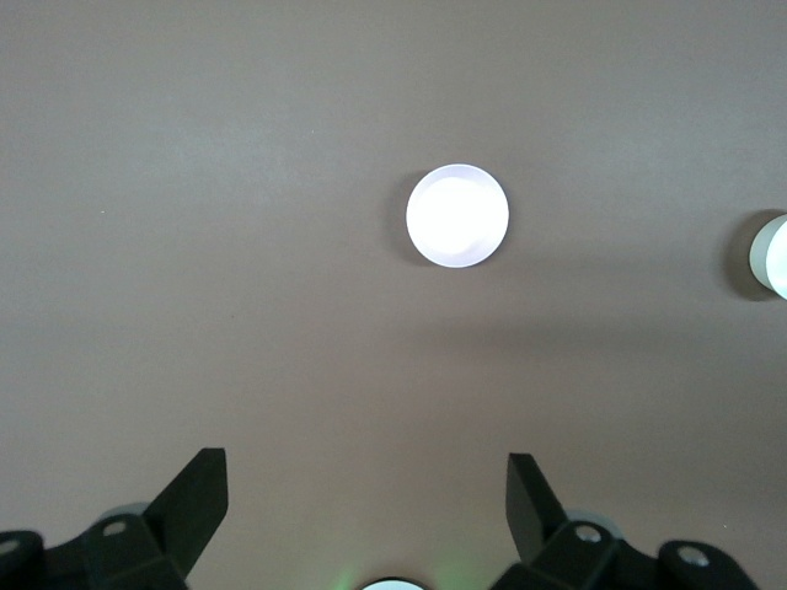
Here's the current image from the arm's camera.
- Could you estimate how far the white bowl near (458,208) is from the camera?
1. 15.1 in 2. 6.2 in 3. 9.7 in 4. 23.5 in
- 4.
